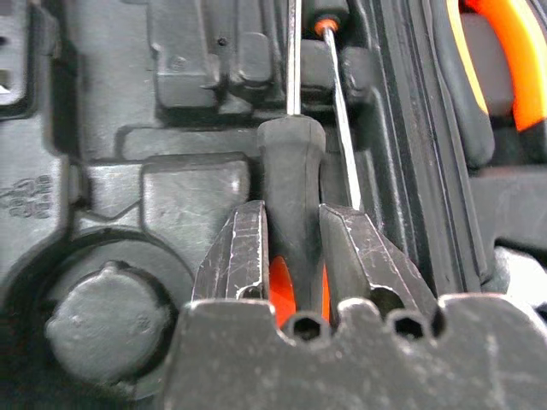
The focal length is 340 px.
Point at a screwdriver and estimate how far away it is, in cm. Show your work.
Position in the image: (291, 140)
Edge pixels: (261, 160), (323, 154)
Apparent size = √((323 − 261)² + (160 − 154)²) = 62 px
Physical size ≈ 2.0 cm
Depth = focal length × physical size ÷ apparent size = 340 × 2.0 ÷ 62 = 11.0 cm
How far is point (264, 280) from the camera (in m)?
0.067
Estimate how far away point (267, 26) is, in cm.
13.0
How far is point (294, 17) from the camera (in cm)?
12.8
